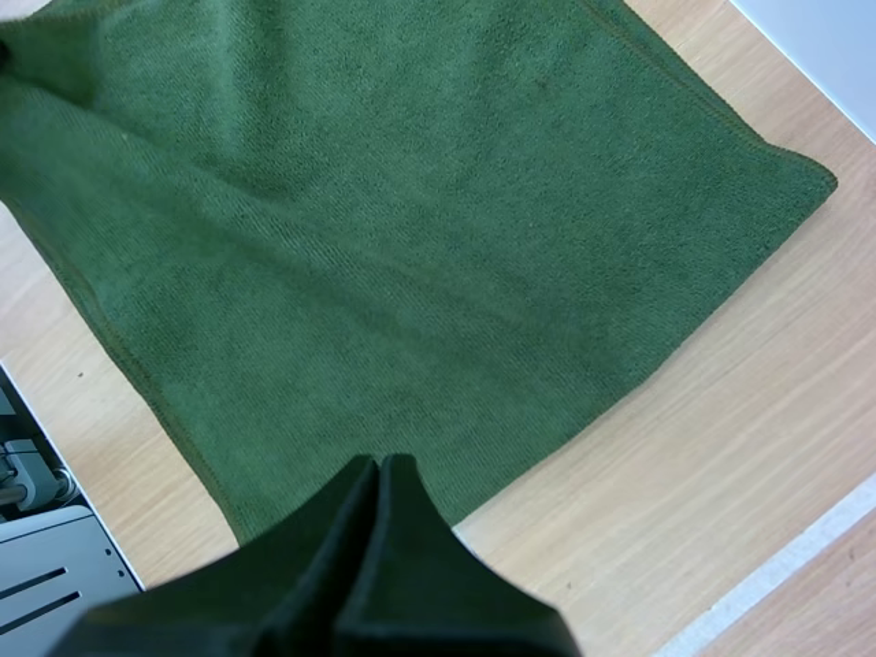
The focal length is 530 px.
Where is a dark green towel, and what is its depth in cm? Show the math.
Location: (411, 233)
Edges: (52, 270), (754, 270)
Size in pixels = 754 - 52 = 702 px
Actual size ≈ 38.4 cm
Depth = focal length · actual size / size in pixels = 530 · 38.4 / 702 = 29.0 cm
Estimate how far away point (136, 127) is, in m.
0.307
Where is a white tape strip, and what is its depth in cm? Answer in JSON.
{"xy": [780, 561], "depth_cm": 25.5}
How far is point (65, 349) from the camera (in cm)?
29.7
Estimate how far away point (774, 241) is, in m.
0.266
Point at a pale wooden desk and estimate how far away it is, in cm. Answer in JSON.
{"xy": [739, 412], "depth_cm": 26.5}
